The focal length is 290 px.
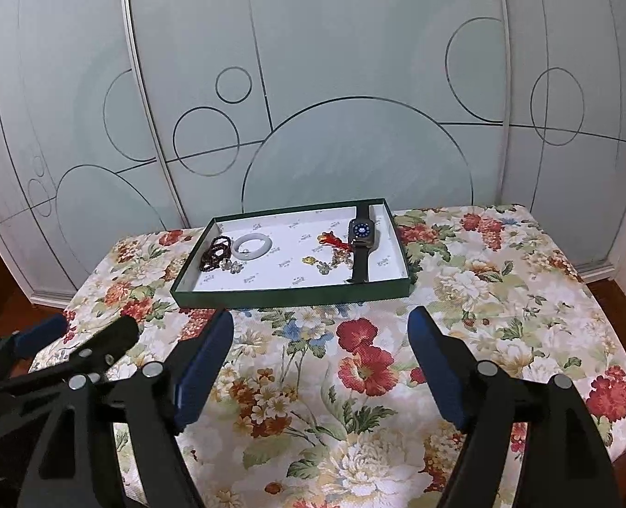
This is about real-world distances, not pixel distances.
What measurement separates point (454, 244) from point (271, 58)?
1.450 ft

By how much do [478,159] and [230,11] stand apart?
55.1cm

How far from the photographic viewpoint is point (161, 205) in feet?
1.986

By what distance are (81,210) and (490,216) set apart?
3.398 feet

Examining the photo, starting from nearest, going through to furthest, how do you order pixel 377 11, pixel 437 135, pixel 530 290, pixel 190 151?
pixel 530 290 → pixel 377 11 → pixel 437 135 → pixel 190 151

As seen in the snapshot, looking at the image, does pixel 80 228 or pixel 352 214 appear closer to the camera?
pixel 352 214

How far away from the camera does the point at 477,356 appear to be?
0.851ft

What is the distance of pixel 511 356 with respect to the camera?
0.247 m

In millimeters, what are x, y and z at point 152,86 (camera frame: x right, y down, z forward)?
(-326, -328, 431)

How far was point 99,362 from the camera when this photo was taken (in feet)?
0.318

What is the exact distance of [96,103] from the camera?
0.443m

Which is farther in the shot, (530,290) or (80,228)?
(80,228)

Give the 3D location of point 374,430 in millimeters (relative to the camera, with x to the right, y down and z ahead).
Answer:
(56, 166, 224)

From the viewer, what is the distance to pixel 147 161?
0.537m

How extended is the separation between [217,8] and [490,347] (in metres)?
0.657

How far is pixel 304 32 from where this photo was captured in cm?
37.0

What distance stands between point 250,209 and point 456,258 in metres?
0.419

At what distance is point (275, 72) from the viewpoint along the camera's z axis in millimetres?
419

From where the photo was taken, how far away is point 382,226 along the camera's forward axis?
481mm

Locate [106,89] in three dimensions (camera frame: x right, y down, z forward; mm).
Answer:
(-462, -353, 424)

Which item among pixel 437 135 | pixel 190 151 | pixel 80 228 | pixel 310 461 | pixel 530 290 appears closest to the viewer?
pixel 310 461

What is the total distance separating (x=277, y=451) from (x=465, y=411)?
22.4cm
